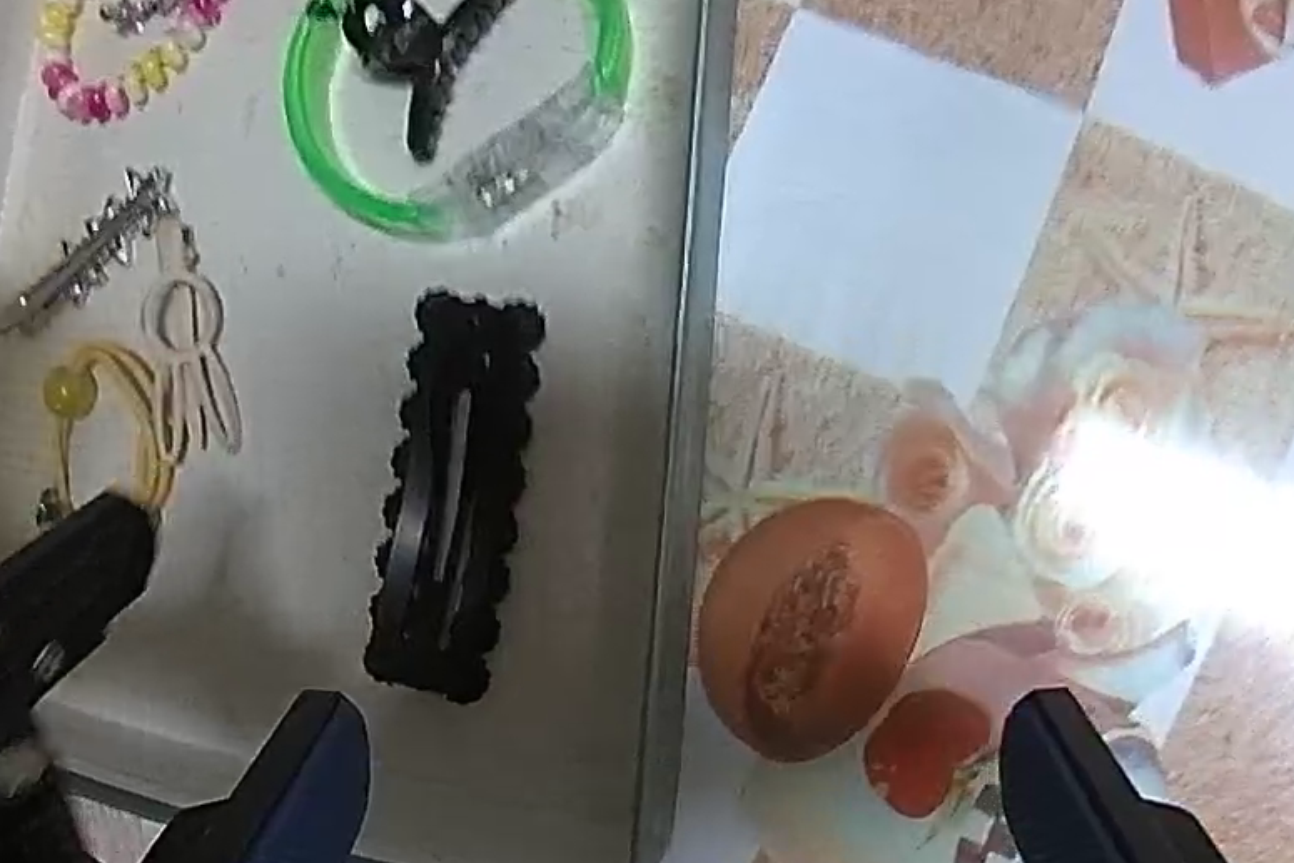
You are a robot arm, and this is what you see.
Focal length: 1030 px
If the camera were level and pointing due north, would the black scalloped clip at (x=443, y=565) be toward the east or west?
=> west
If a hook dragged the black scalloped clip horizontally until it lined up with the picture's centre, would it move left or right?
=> right
